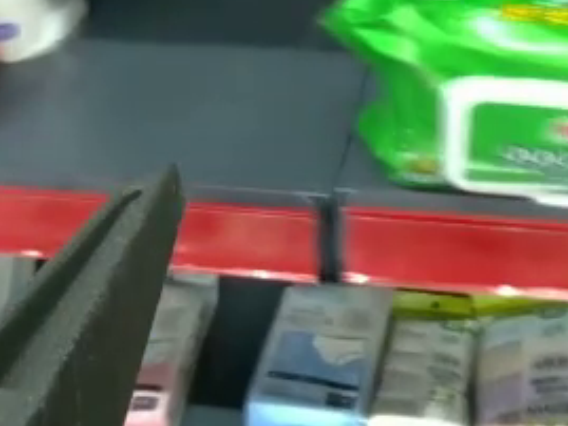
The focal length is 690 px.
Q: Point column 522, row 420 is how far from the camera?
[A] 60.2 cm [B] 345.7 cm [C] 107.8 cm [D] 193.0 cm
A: A
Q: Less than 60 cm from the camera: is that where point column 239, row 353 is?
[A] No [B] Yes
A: A
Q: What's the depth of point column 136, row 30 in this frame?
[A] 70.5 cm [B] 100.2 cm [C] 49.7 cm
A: C
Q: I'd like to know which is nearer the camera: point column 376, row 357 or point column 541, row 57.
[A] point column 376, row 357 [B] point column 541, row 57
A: B
